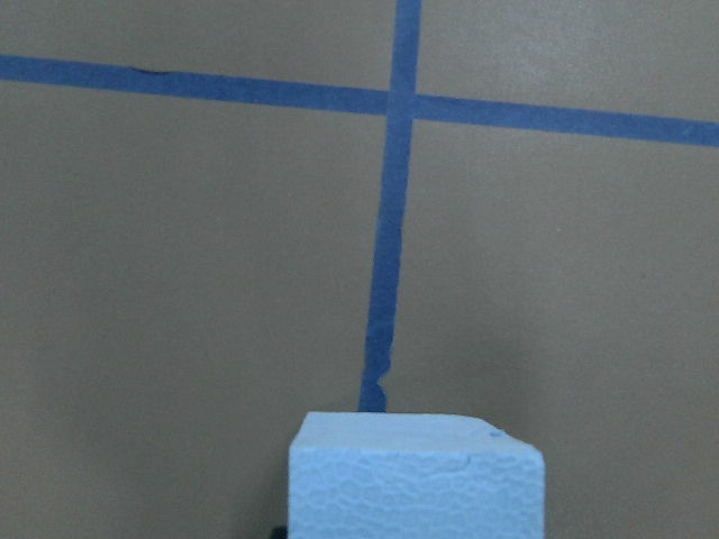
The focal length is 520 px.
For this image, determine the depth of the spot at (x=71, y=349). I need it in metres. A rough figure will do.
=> That's 0.18 m.
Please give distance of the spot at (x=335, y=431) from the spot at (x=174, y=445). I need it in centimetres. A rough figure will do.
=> Roughly 7 cm.
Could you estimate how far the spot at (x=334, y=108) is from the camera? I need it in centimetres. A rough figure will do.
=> The camera is 20 cm from the spot at (x=334, y=108).
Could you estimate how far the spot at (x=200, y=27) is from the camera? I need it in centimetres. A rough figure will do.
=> 20 cm or so.
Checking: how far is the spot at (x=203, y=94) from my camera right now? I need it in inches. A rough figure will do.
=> I'd say 8 in.
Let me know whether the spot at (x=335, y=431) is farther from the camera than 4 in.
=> Yes.
